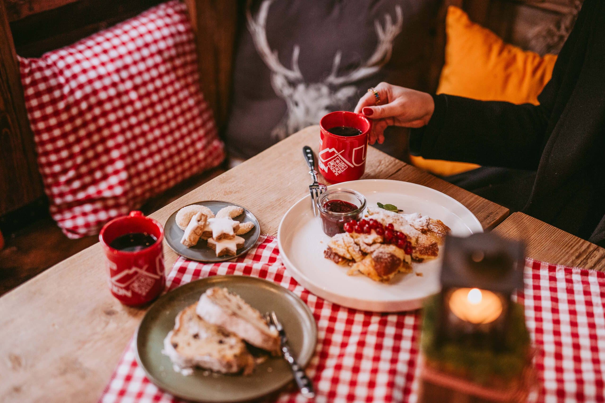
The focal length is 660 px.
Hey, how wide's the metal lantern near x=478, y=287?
6.8 centimetres

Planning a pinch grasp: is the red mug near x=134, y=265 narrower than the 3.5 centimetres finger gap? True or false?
false

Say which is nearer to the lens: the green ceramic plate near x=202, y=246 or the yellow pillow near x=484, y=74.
the green ceramic plate

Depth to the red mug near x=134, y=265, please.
77.4 centimetres

